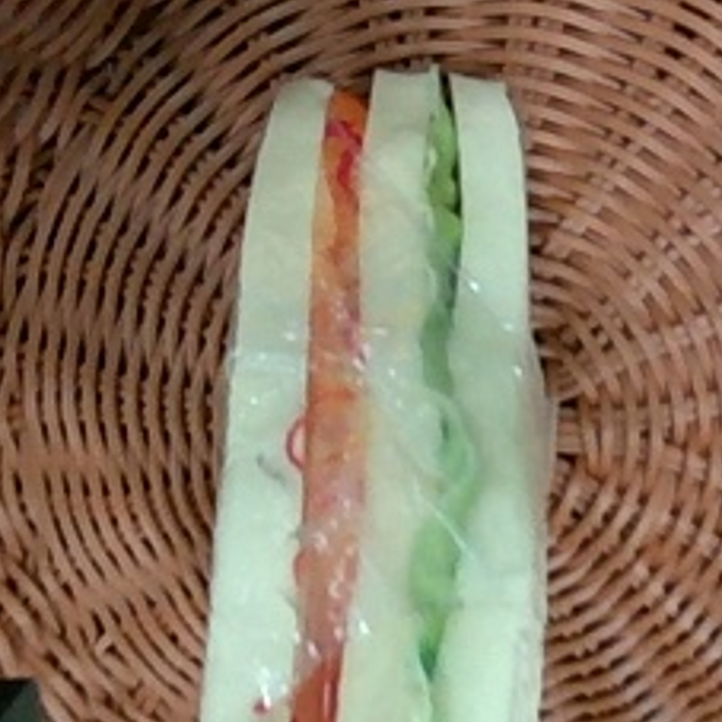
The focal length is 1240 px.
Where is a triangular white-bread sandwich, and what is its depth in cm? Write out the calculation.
Pixel: (383, 494)
Opposite edges: (216, 519), (543, 546)
Apparent size = √((543 − 216)² + (546 − 519)²) = 328 px
Real size ≈ 5.1 cm
Distance = focal length × real size / apparent size = 1240 × 5.1 / 328 = 19.3 cm
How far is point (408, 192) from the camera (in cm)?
22.2
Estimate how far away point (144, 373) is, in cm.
27.1
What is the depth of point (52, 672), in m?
0.27
